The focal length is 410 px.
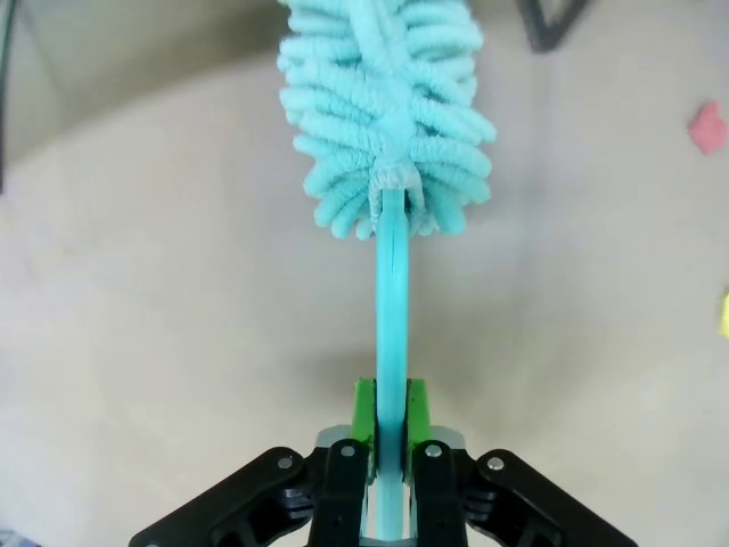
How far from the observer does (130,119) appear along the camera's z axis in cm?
21.2

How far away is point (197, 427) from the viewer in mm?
239

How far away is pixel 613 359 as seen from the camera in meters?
0.19

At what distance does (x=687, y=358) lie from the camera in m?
0.19

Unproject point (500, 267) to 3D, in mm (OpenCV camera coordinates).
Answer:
(68, -7, 196)

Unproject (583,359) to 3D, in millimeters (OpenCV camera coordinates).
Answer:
(119, 42, 197)

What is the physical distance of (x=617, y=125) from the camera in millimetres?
174

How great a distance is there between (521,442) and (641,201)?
14.9 centimetres

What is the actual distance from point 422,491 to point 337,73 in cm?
12.7

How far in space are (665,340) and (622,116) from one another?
0.413ft

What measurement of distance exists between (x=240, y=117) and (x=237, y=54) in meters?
0.04

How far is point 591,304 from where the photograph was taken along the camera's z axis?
192mm

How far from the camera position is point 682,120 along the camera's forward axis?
0.17 meters

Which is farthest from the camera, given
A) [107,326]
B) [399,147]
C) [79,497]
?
[79,497]

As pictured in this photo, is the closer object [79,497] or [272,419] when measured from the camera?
[272,419]

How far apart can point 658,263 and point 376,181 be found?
0.17m

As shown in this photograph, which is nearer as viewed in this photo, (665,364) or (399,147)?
(399,147)

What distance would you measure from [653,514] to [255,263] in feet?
1.04

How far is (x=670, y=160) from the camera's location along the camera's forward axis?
17.1 centimetres

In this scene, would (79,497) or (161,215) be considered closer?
(161,215)

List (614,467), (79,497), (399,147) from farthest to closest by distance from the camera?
(79,497) > (614,467) > (399,147)

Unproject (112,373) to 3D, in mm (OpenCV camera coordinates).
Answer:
(-173, 63, 243)

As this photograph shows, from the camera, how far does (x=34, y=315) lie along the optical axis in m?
0.25
